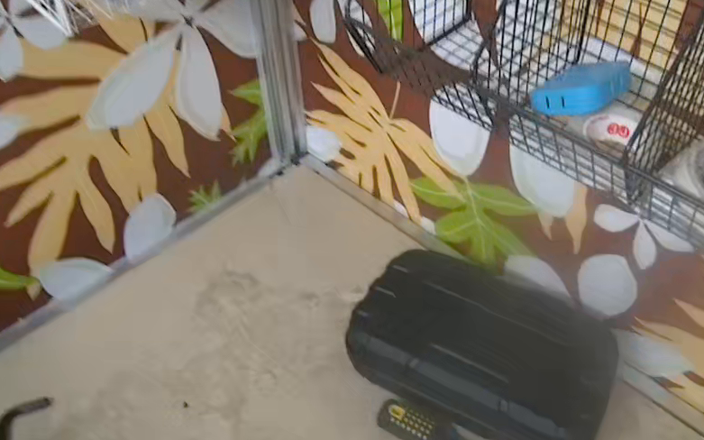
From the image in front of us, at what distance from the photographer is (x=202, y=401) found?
601 mm

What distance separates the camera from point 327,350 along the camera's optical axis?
0.633m

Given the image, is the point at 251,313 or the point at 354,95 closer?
the point at 251,313

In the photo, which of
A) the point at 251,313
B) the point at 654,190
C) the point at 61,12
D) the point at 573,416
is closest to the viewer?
the point at 654,190

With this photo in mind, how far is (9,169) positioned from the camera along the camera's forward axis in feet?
2.132

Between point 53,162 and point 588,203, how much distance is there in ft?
1.774

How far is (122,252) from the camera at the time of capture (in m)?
0.790

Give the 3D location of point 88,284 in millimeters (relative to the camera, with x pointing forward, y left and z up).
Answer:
(775, 305, -75)

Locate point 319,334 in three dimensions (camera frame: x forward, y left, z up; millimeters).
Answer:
(648, 31, -115)

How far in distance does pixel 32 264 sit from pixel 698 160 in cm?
66.4

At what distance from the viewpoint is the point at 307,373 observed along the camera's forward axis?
0.616 m

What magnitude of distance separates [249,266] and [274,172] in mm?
182

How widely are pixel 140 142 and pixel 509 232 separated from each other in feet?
1.408

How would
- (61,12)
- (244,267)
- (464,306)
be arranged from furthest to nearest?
(244,267), (464,306), (61,12)

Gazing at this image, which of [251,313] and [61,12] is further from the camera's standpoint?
[251,313]

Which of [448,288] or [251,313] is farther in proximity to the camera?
[251,313]

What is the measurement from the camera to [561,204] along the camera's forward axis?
59.7 cm

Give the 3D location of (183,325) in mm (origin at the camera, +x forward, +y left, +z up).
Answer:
(666, 172, -106)

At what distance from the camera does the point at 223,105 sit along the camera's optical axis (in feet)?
2.641

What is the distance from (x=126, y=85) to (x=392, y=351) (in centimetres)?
39.1

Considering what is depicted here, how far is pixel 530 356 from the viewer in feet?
1.749

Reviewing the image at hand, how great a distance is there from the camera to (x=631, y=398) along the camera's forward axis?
0.572m

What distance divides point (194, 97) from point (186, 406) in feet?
1.131
